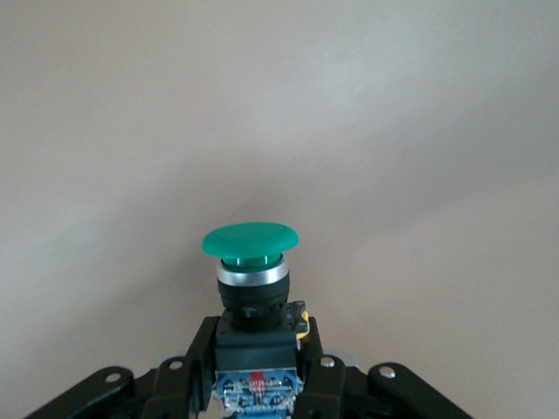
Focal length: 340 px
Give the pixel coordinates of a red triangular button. red triangular button not found
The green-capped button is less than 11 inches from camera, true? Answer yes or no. yes
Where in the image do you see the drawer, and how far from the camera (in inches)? drawer not found
